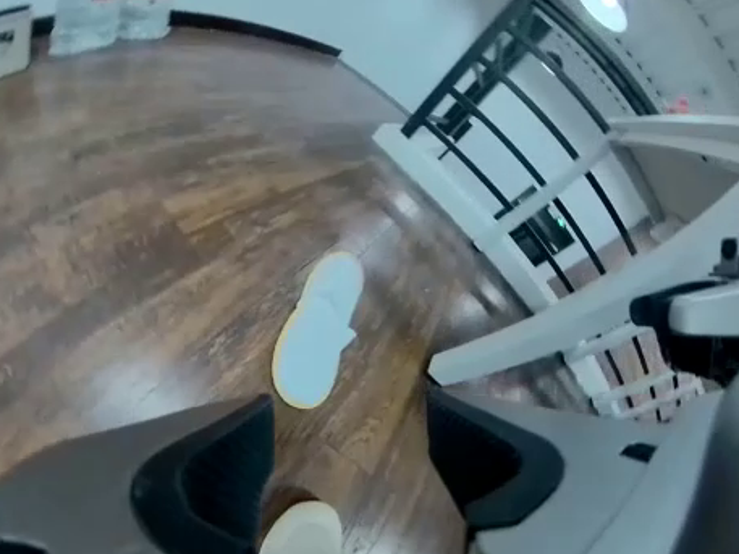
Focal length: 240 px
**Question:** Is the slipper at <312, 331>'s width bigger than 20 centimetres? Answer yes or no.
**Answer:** no

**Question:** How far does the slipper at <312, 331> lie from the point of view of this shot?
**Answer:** about 41.9 centimetres

